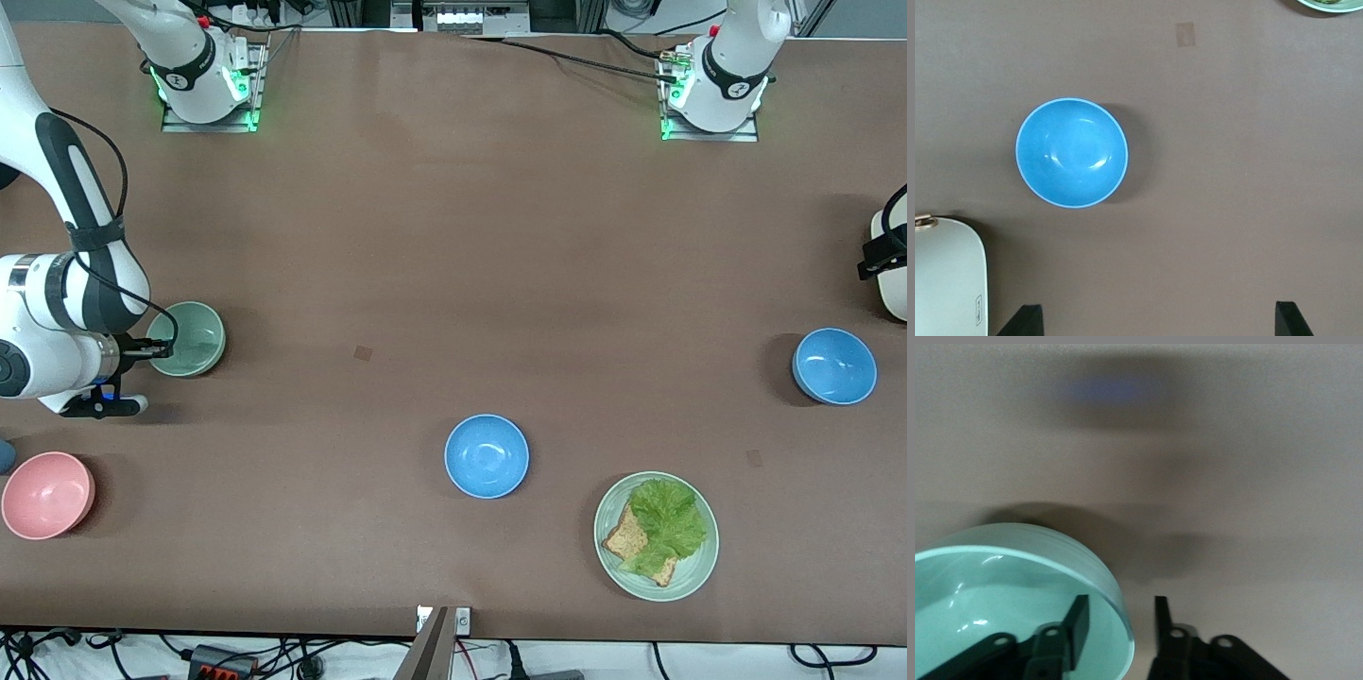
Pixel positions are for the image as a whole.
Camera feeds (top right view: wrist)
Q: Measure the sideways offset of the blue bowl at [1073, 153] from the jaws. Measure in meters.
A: About 0.139 meters left.
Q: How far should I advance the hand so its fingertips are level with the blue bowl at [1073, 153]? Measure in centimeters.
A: Estimated 35.8 centimeters.
